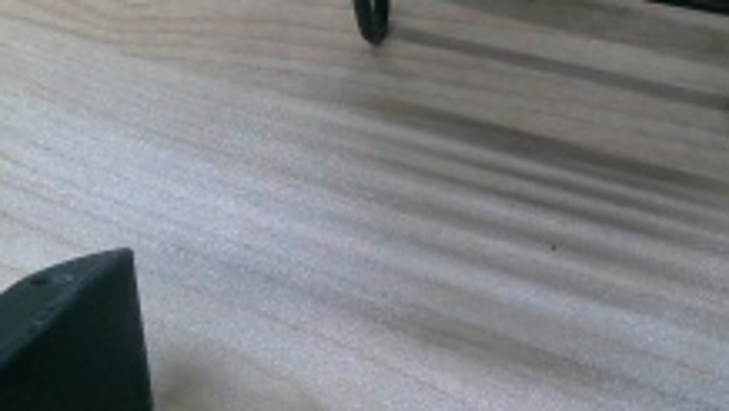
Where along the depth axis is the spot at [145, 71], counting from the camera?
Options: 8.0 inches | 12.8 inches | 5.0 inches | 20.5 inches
5.0 inches
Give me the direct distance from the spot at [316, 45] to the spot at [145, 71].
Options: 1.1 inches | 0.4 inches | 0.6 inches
1.1 inches
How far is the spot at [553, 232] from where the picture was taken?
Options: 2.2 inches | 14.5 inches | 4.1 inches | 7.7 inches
4.1 inches
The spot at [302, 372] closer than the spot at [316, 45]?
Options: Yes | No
Yes
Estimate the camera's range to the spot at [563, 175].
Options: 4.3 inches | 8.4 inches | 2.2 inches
4.3 inches
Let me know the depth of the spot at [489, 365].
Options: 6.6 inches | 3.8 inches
3.8 inches
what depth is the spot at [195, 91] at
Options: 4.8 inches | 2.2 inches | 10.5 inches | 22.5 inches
4.8 inches
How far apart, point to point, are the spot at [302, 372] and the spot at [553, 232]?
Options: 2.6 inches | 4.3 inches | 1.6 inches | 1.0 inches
1.6 inches
